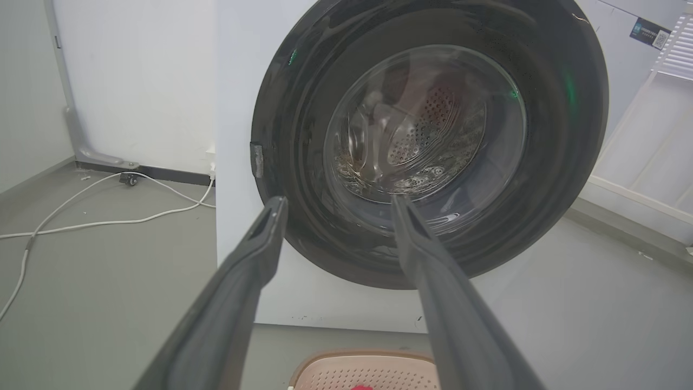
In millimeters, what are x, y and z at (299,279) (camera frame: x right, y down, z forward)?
(-93, 186, 532)

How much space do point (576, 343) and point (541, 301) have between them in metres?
0.144

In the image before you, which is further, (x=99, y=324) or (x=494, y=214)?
(x=99, y=324)

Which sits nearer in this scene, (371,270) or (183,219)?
(371,270)

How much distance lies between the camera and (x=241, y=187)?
0.413 metres

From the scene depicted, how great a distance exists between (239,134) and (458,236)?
39.5 cm

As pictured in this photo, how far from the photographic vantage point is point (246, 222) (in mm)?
451

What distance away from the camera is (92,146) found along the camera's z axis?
1.001 m

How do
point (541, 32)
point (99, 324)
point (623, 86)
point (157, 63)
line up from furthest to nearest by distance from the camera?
point (157, 63)
point (99, 324)
point (623, 86)
point (541, 32)

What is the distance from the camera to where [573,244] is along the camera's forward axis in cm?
119.5

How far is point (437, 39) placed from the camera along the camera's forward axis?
31.9 centimetres

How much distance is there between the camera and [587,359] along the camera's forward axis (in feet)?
2.239

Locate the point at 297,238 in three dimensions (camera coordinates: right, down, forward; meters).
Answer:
(-0.078, 0.083, 0.433)

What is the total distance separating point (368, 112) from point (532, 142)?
0.244 metres

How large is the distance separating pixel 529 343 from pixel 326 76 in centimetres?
86.4

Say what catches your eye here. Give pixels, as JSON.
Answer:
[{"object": "white slatted panel", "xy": [677, 49]}]

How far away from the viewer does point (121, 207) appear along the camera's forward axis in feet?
2.949

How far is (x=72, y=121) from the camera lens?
925 mm
